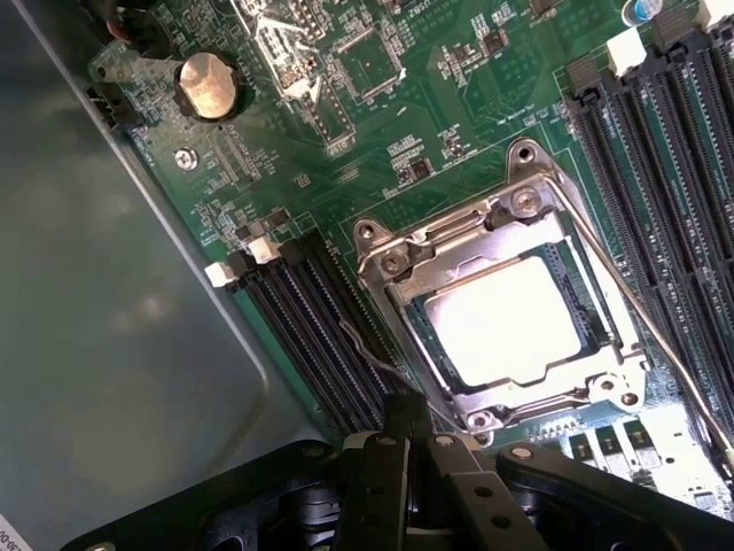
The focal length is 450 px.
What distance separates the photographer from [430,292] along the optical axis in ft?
0.50

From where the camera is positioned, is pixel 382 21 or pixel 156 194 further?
pixel 156 194

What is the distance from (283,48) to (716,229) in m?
0.14

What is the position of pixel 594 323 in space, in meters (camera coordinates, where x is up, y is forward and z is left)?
(-0.014, 0.146, -0.074)

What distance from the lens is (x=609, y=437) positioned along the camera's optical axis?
16.5 centimetres

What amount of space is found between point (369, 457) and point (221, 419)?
0.247ft

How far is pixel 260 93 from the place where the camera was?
0.15 m

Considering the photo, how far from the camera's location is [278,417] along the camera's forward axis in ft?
0.59

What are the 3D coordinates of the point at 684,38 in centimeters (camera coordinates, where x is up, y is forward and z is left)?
(5.5, 10.2, -7.2)

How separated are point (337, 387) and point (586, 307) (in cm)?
9.6

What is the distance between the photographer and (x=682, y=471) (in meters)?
0.17

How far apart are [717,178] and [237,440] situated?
0.17 m

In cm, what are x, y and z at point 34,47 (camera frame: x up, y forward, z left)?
(7.5, 14.4, 10.7)

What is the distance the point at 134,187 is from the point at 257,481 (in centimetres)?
11.7

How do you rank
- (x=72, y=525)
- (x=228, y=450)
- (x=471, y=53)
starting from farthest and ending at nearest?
(x=228, y=450), (x=471, y=53), (x=72, y=525)

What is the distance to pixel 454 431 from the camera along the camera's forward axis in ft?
0.58

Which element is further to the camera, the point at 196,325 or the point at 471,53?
the point at 196,325

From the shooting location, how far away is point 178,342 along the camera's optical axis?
15.1cm

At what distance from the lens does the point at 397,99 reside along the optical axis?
13.7 cm

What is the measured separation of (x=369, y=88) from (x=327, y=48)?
1.7 cm

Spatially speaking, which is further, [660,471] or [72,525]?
[660,471]

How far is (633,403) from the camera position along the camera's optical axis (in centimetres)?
15.7

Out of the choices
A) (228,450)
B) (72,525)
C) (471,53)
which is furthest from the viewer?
(228,450)
